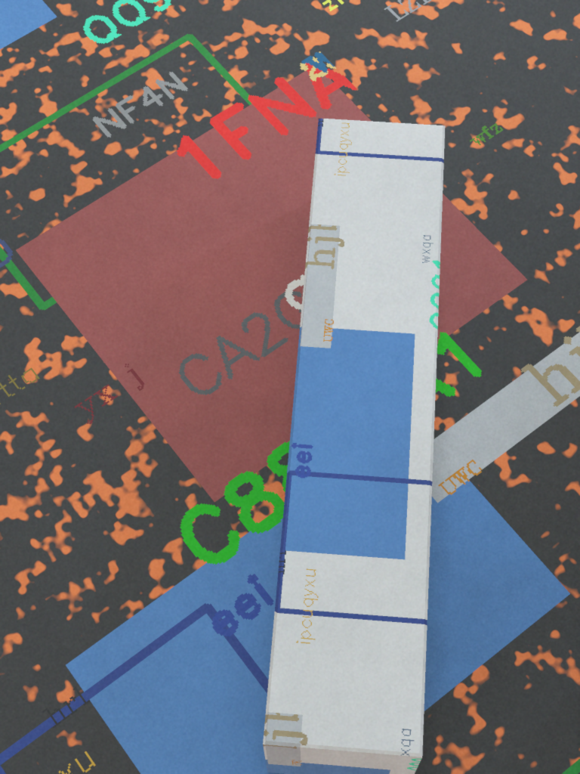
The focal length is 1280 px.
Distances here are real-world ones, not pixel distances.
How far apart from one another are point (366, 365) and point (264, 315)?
71 mm

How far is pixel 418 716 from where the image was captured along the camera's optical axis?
1.104 feet

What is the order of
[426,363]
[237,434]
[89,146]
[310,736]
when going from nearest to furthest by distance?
[310,736]
[426,363]
[237,434]
[89,146]

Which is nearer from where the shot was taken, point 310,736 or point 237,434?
point 310,736

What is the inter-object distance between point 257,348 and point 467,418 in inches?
2.95

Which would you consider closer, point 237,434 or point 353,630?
point 353,630

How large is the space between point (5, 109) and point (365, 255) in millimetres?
168

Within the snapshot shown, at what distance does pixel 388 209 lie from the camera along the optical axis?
405mm

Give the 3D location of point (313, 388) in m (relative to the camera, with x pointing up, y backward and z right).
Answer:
(-0.001, -0.378, 0.007)

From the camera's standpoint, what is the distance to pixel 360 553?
14.02 inches

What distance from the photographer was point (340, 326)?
0.387 meters

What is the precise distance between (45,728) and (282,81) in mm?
251

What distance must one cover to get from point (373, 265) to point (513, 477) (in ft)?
0.275

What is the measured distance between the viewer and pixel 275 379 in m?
0.432

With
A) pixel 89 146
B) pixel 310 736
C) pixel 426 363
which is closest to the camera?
pixel 310 736

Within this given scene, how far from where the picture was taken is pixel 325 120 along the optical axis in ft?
1.379

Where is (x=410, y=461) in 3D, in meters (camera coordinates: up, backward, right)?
(-0.021, -0.368, 0.035)

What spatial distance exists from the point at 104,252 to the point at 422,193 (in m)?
0.119

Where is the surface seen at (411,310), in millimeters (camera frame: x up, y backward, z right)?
(23, -389, 37)

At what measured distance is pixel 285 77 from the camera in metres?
0.487

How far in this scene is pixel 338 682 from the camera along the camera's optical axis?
1.118 ft

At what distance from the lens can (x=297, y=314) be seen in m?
0.443

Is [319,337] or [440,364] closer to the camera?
[319,337]
